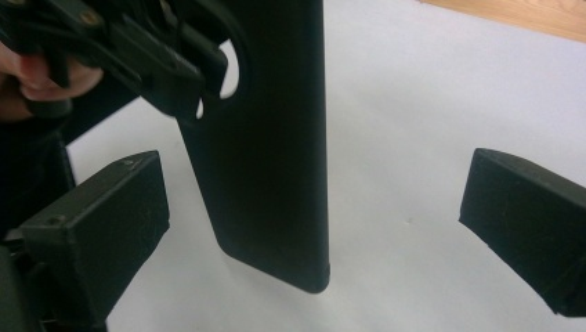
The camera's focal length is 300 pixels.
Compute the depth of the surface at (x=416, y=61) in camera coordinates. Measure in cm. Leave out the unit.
33.5

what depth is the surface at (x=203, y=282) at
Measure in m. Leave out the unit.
0.252

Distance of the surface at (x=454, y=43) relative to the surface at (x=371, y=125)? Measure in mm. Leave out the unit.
145

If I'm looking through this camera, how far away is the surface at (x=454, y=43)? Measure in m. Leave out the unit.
0.335

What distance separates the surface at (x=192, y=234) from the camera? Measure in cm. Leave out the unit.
28.4

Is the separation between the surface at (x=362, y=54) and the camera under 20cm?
No

